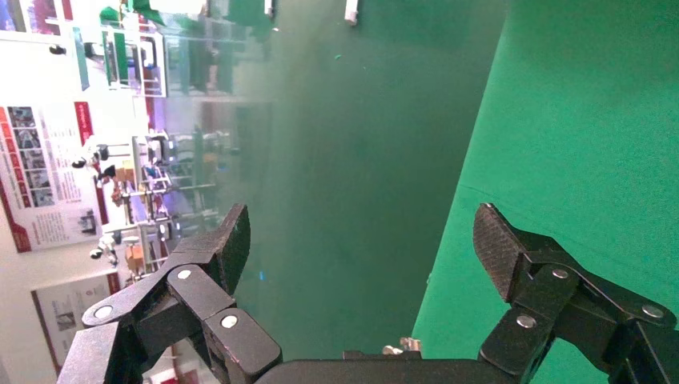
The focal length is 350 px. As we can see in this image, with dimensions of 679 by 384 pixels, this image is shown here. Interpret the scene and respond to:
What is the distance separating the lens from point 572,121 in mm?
282

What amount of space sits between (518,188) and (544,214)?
1.28 inches

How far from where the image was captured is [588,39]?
0.264 metres

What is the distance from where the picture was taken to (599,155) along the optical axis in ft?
0.891

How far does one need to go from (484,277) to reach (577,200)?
0.129 m

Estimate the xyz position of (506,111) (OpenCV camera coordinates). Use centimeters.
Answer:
(15.6, -8.0, 32.6)

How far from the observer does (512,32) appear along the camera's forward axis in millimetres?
308

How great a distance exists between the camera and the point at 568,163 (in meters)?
0.291

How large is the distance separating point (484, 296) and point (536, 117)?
0.196m

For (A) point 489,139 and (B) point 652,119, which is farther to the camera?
(A) point 489,139

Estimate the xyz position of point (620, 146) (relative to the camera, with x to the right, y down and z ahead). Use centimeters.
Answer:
(21.1, -3.7, 26.0)

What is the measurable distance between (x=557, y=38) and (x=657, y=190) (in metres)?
0.138

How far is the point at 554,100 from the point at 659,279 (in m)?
0.156

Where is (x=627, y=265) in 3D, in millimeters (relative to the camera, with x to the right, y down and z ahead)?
(223, 54, 268)

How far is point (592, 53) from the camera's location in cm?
26.3

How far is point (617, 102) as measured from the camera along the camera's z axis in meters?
0.257

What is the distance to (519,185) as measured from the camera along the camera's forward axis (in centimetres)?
32.8

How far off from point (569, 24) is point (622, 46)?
0.139 feet

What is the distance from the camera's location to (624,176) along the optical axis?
0.855 feet
